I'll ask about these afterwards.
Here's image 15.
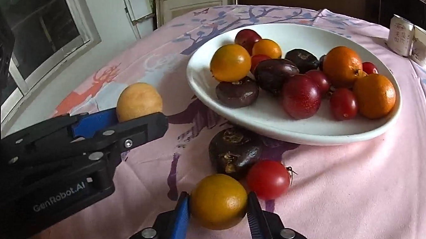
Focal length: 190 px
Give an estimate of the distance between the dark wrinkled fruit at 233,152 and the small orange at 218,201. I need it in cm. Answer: Measured point to point, the dark wrinkled fruit at 233,152 and the small orange at 218,201 are 4.5 cm apart.
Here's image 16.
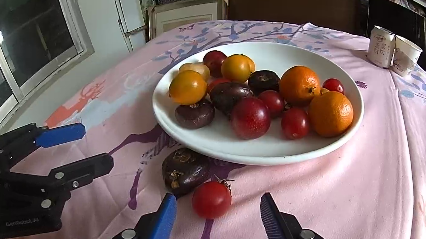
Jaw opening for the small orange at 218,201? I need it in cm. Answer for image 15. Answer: Measured across, the small orange at 218,201 comes to 3.4 cm.
